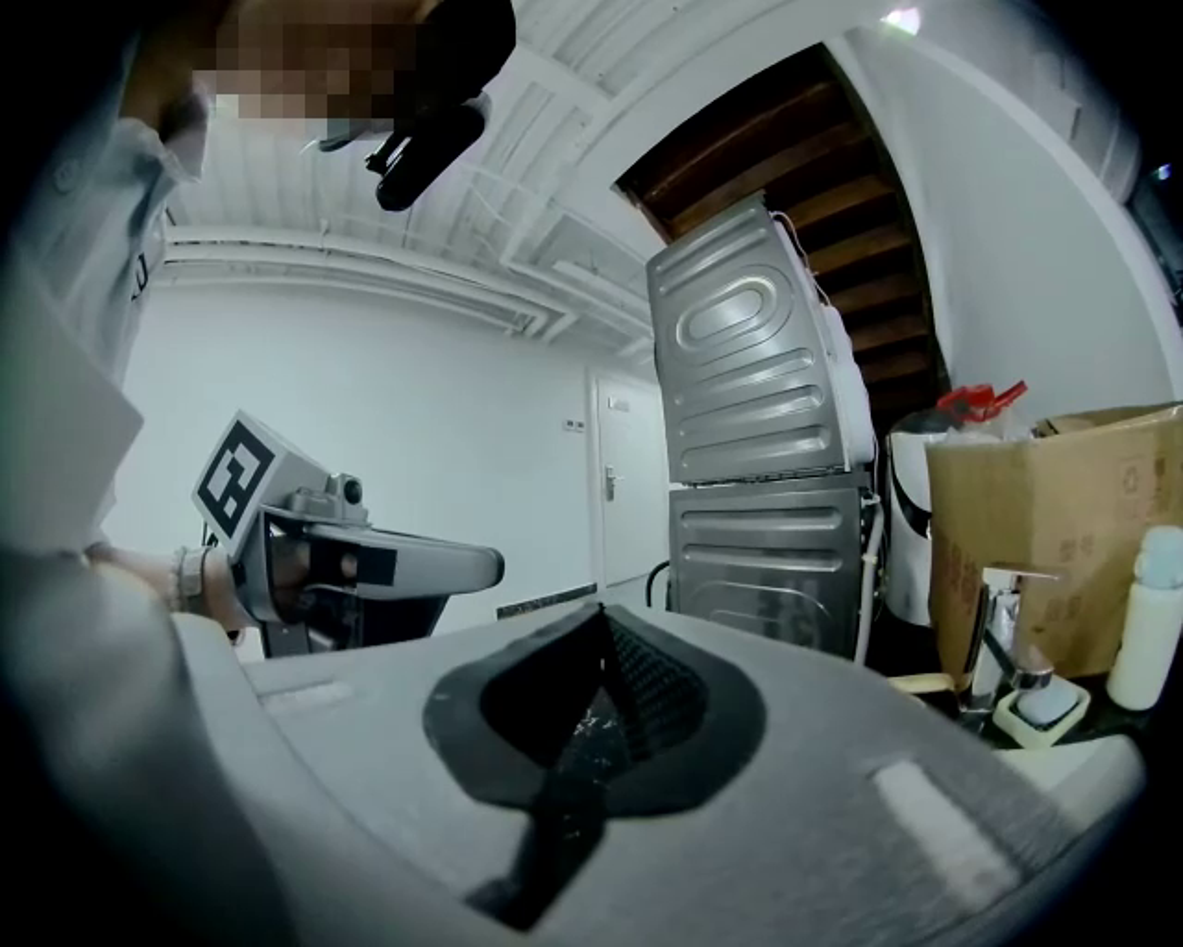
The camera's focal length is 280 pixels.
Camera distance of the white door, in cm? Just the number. 274.3
